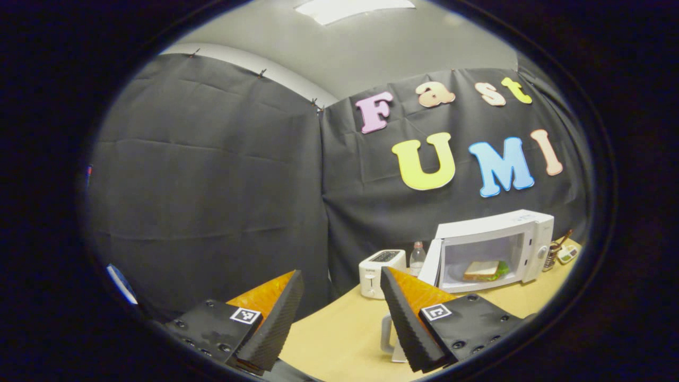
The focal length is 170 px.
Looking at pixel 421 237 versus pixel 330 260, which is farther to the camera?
pixel 330 260

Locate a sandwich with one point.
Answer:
(481, 270)

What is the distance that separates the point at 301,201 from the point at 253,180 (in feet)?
1.037

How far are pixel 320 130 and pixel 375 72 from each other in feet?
5.555

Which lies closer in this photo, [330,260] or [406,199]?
[406,199]

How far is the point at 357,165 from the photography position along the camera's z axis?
1.031 meters

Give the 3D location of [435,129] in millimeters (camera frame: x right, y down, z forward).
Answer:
(536, -409, 781)

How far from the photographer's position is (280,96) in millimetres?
1012

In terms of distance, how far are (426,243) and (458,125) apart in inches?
29.48

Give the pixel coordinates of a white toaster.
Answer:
(381, 264)

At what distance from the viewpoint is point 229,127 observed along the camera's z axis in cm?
67.8

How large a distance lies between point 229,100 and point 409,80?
3.969 ft

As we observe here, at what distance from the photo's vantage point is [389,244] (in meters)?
0.849

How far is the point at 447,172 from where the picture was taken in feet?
2.355

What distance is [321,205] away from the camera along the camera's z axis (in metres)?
1.085

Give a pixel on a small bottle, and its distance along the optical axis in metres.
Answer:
(417, 251), 0.546 metres

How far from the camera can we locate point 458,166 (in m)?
0.694

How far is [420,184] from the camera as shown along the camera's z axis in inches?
31.05

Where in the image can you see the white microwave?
(493,241)

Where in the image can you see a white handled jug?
(386,333)

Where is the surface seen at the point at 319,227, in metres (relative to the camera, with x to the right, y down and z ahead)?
(-0.124, 0.234, 1.021)
